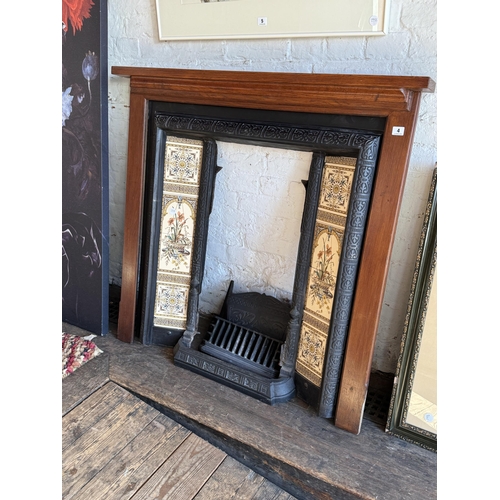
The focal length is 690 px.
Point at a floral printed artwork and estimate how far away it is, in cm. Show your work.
Position in the image: (324, 265)
Endpoints: (308, 379), (340, 157)
Size in the image = sqrt((340 - 308)**2 + (379 - 157)**2) = 224 px
Actual size ~ 74.2 cm
Depth = focal length * actual size / size in the image = 690 * 74.2 / 224 = 228.6 cm
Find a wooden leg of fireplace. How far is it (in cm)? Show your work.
Position in the image: (374, 268)
Endpoints: (347, 430), (419, 94)
Size in the image = sqrt((419 - 347)**2 + (430 - 94)**2) = 344 px
Actual size ~ 108.0 cm
Depth = focal length * actual size / size in the image = 690 * 108.0 / 344 = 216.6 cm
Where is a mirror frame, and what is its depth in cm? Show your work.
Position in the image: (416, 330)
Endpoints: (404, 438), (436, 168)
Size in the image = sqrt((436 - 404)**2 + (438 - 168)**2) = 272 px
Actual size ~ 86.7 cm
Depth = focal length * actual size / size in the image = 690 * 86.7 / 272 = 219.9 cm
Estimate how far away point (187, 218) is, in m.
2.541
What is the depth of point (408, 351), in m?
2.214
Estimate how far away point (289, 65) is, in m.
2.315
